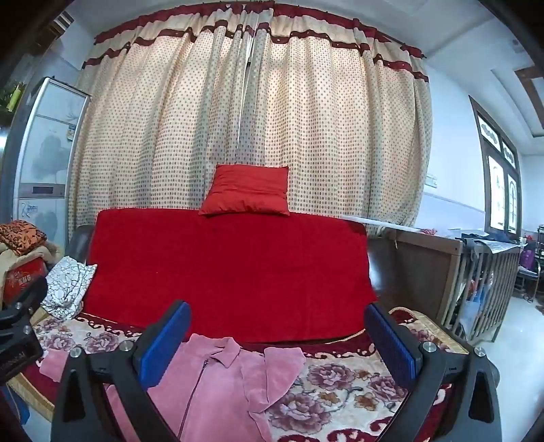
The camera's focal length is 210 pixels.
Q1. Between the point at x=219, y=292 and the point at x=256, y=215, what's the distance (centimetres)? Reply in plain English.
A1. My estimate is 36.0 centimeters.

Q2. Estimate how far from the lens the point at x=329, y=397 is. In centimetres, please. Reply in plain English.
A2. Roughly 39.4 centimeters from the viewpoint.

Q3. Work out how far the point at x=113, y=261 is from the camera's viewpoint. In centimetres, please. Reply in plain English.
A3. The camera is 74.0 centimeters from the point at x=113, y=261.

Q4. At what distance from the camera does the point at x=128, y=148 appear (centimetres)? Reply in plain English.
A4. The camera is 93.8 centimeters from the point at x=128, y=148.

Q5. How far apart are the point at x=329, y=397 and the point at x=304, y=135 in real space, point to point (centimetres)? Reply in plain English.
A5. Just about 121.8 centimeters.

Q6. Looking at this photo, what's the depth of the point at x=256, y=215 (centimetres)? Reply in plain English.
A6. Approximately 89.7 centimeters.

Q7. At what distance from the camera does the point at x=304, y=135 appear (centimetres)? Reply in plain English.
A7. Close to 109.7 centimeters.

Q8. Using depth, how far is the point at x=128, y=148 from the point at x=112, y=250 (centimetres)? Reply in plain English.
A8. Just about 63.6 centimeters.

